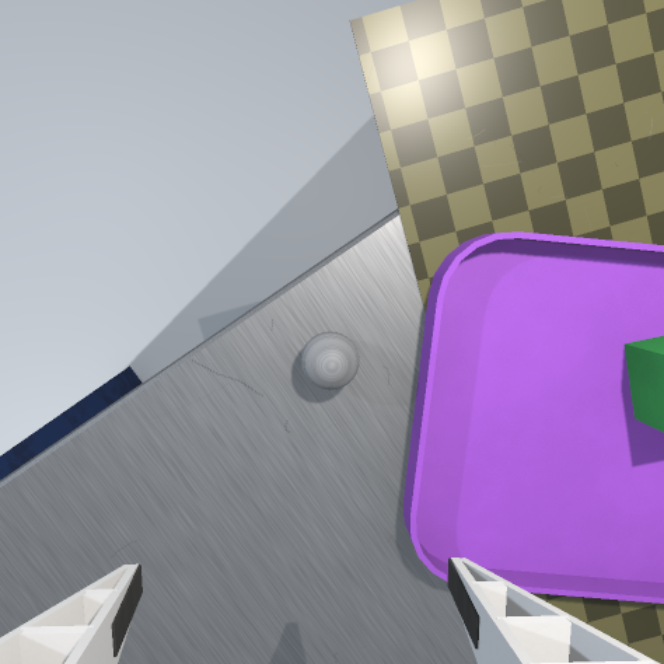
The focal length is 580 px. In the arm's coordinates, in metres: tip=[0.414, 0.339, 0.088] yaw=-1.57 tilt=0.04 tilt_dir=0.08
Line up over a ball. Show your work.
Ball: at (329, 360)
Going straight down, the gripper lands at: (293, 416)
Error right in the picture ≈ 0.016 m
Error up in the picture ≈ 0.034 m
Picture right, in the arm's axes = (cos(yaw), sin(yaw)) = (cos(-1.57), sin(-1.57)) = (0.001, -1.000)
Picture up, in the arm's axes = (-sin(yaw), cos(yaw)) = (1.000, 0.001)
Move = error right × picture right + error up × picture up = 0.016 × (0.001, -1.000) + 0.034 × (1.000, 0.001) = (0.034, -0.016) m
New position = tip + move = (0.414, 0.339) + (0.034, -0.016) = (0.448, 0.323) m
Distance to move = √(0.034² + (-0.016)²) = 0.038 m
Lined up before moving (within 0.02 m)? 0.038 ≥ 0.02, so no
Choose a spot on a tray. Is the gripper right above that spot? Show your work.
Tray: at (568, 426)
Going straight down, the gripper lands at: (293, 416)
Error right in the picture ≈ 0.135 m
Error up in the picture ≈ -0.005 m
Picture right, in the arm's axes = (cos(yaw), sin(yaw)) = (cos(-1.57), sin(-1.57)) = (0.001, -1.000)
Picture up, in the arm's axes = (-sin(yaw), cos(yaw)) = (1.000, 0.001)
Move = error right × picture right + error up × picture up = 0.135 × (0.001, -1.000) + (-0.005) × (1.000, 0.001) = (-0.005, -0.135) m
New position = tip + move = (0.414, 0.339) + (-0.005, -0.135) = (0.409, 0.204) m
Distance to move = √((-0.005)² + (-0.135)²) = 0.135 m
Lined up (within 0.02 m)? 0.135 ≥ 0.02, so no
